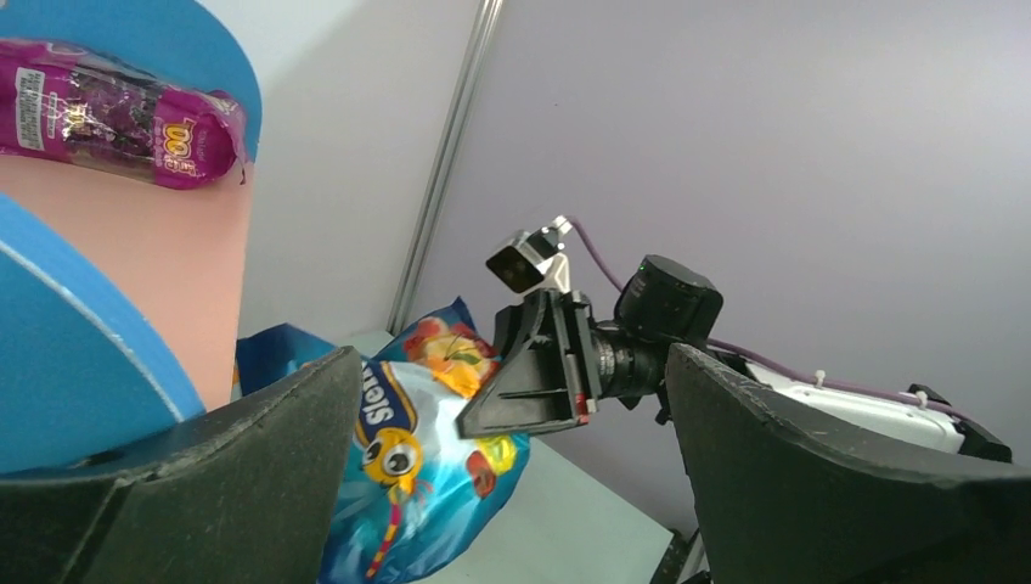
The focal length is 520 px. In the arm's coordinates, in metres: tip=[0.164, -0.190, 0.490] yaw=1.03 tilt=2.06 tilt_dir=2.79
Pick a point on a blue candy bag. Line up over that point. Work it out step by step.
Blue candy bag: pixel (427, 486)
Where the gripper would land: (431, 570)
Gap right in the picture ≈ -0.003 m
Gap up in the picture ≈ 0.098 m
Picture right, in the arm's axes = (cos(yaw), sin(yaw)) = (cos(1.03), sin(1.03)) = (0.515, 0.857)
Picture up, in the arm's axes = (-sin(yaw), cos(yaw)) = (-0.857, 0.515)
Move = gap right × picture right + gap up × picture up = -0.003 × (0.515, 0.857) + 0.098 × (-0.857, 0.515) = (-0.086, 0.048) m
Goal = tip + move = (0.164, -0.190) + (-0.086, 0.048) = (0.078, -0.142) m
Length of the move = √((-0.086)² + 0.048²) = 0.098 m
Lined up to begin with (within 0.02 m)? 0.098 ≥ 0.02, so no
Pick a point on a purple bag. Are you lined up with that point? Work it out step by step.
Purple bag: pixel (91, 116)
Where the gripper would land: (431, 570)
Gap right in the picture ≈ -0.292 m
Gap up in the picture ≈ 0.242 m
Picture right, in the arm's axes = (cos(yaw), sin(yaw)) = (cos(1.03), sin(1.03)) = (0.515, 0.857)
Picture up, in the arm's axes = (-sin(yaw), cos(yaw)) = (-0.857, 0.515)
Move = gap right × picture right + gap up × picture up = -0.292 × (0.515, 0.857) + 0.242 × (-0.857, 0.515) = (-0.358, -0.126) m
Goal = tip + move = (0.164, -0.190) + (-0.358, -0.126) = (-0.194, -0.316) m
Length of the move = √((-0.358)² + (-0.126)²) = 0.380 m
Lined up (within 0.02 m)? 0.380 ≥ 0.02, so no
